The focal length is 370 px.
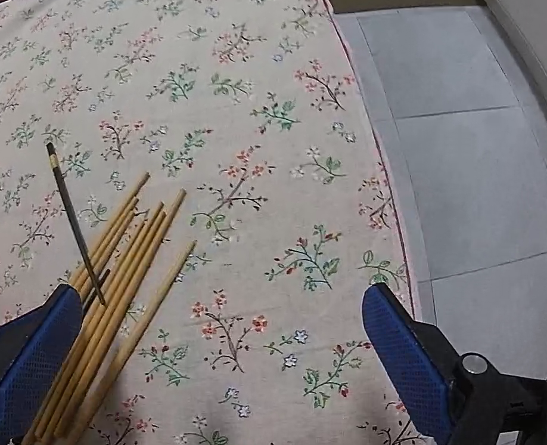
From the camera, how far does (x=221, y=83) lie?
12.71 inches

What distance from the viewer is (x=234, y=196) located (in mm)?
282

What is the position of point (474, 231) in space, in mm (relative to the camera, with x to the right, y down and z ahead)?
(338, 21, 551)

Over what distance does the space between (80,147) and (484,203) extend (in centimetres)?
60.9

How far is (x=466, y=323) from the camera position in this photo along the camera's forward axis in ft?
1.680

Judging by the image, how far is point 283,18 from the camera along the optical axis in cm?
33.8

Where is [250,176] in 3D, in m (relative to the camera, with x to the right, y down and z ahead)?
(-0.018, -0.036, 0.286)

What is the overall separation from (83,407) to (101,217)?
0.542 feet

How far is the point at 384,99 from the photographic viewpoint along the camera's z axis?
2.153ft

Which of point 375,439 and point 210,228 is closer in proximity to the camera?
point 375,439

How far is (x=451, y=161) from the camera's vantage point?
59.4cm

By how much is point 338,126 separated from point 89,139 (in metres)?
0.240

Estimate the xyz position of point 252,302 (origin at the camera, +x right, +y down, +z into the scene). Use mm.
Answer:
(-13, 55, 251)

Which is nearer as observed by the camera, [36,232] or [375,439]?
[375,439]

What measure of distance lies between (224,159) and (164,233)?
0.077m

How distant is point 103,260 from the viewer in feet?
0.911

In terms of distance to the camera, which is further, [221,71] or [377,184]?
[221,71]

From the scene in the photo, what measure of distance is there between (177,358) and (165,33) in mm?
335

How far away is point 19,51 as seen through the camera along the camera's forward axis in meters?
0.409

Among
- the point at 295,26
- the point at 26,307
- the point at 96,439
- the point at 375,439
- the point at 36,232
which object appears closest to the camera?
the point at 375,439

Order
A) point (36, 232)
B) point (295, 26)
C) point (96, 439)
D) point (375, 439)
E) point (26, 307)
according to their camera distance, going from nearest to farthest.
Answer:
point (375, 439), point (96, 439), point (26, 307), point (36, 232), point (295, 26)

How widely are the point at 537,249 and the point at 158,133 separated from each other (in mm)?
617

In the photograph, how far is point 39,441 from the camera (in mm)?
227
